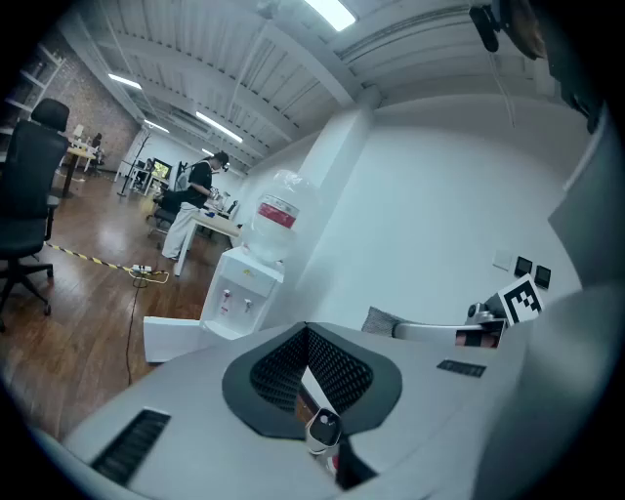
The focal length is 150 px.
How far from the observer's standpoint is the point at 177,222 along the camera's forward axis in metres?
1.457

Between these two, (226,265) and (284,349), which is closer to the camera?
(284,349)

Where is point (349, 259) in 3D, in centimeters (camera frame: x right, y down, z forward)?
(27.0, 7.8, 102.2)

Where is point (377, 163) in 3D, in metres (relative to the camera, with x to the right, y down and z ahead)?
(0.572, -0.731, 1.106)

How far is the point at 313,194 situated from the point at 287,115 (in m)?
2.815

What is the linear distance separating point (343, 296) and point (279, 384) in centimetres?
95.4

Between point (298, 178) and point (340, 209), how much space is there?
0.665 metres

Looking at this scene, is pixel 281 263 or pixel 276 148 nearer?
pixel 281 263

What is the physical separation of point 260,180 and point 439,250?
3.869 meters

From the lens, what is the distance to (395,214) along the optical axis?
88.2cm

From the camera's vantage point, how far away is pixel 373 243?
0.933m

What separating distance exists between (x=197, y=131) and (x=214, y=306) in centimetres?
527.9

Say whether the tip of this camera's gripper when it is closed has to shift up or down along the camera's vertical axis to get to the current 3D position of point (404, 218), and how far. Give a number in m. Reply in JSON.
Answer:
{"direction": "up", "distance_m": 0.244}

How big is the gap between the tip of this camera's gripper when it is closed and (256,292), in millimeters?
599

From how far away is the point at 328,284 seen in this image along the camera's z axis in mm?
1071

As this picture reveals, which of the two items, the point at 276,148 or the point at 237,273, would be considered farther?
the point at 276,148

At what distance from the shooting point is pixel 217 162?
5.283 feet

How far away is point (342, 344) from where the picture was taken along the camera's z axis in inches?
2.84

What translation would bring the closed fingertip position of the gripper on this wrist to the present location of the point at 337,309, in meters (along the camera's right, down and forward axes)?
(0.171, 0.362, 0.842)

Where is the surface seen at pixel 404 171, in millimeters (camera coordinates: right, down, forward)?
(694, -570, 912)

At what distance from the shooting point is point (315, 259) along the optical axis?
4.091ft

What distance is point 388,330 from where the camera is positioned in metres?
0.168

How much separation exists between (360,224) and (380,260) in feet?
1.051

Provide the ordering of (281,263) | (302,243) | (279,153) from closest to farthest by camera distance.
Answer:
(281,263) → (302,243) → (279,153)

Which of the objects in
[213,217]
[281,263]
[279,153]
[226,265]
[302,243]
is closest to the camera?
[226,265]

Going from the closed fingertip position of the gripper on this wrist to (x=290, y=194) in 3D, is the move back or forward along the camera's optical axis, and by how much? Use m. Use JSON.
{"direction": "forward", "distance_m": 0.527}

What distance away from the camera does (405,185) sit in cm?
88.4
